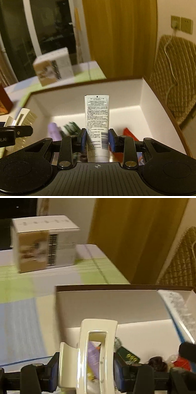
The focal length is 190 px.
Give the depth of the white carton @ [44, 244] relative to the camera. Measure in centimeters. No need to be exact. Return JSON. Answer: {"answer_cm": 51}
Camera distance of the spot at pixel [161, 309] in centimeters? No need to be exact. Return JSON. Answer: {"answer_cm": 46}
distance camera the open white-lined box @ [117, 304]
Measure in centimeters. No need to be exact. Return JSON. Answer: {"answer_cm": 41}
Please tell me the depth of the tube @ [179, 312] as seen from the camera. Measure in centimeters. No need to be exact. Return JSON. Answer: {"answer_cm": 21}
What's the front-to-back distance from the spot at pixel [26, 283] to the spot at pixel [49, 200], relative to the camera in centimeters? No need to be exact. Return JSON. Answer: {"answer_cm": 76}
